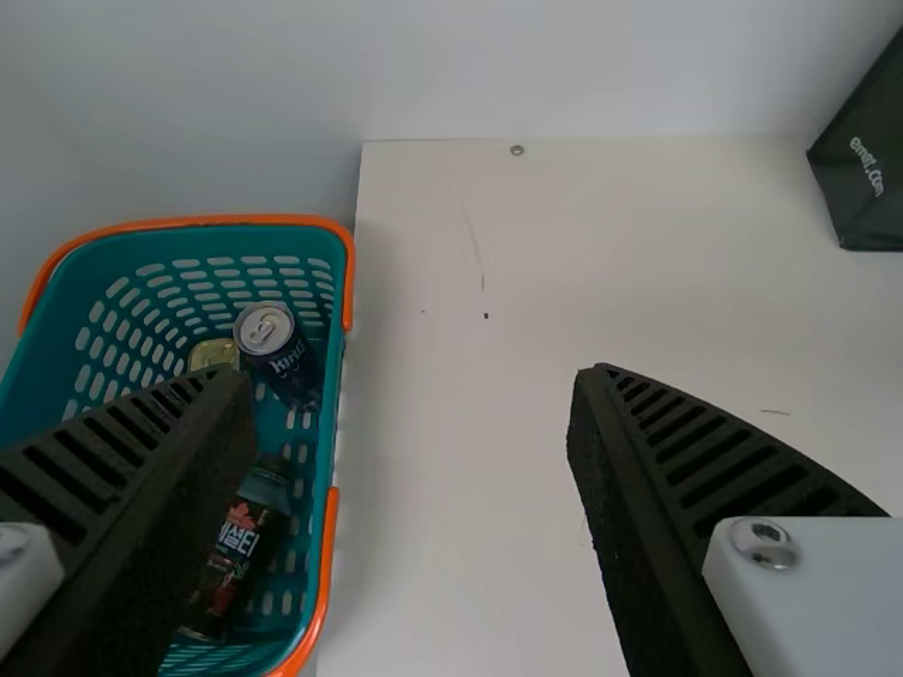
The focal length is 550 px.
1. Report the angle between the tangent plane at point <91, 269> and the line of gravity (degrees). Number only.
4
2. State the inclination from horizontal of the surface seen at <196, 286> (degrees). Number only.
83
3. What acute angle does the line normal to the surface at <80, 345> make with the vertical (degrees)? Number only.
84
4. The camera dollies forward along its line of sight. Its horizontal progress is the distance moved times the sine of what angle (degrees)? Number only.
26
